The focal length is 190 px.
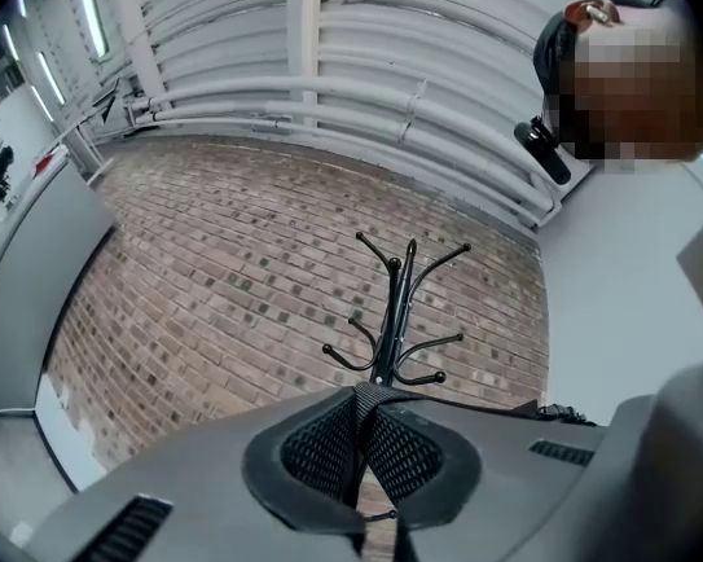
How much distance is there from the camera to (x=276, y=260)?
2.587 feet

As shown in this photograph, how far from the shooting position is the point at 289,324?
0.679m

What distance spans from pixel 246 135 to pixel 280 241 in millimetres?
1202

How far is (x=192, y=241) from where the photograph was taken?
78.8 cm

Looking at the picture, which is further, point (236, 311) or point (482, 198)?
point (482, 198)

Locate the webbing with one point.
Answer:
(363, 412)

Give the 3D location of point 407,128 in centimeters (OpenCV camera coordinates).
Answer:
(29.9, -83.6, 90.5)

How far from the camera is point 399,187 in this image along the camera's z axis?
111.2 centimetres

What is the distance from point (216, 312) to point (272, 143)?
1.266m

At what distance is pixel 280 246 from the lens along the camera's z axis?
0.821 m

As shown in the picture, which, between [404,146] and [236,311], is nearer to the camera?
[236,311]

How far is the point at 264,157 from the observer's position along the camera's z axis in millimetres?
1127

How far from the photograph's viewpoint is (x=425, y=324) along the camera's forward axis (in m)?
0.738

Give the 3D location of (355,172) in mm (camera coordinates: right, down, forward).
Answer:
(23, -667, 1126)

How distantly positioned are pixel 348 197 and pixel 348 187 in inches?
3.61

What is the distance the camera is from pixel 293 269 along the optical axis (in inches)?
30.64

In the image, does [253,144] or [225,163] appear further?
[253,144]

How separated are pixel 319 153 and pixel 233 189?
23.86 inches
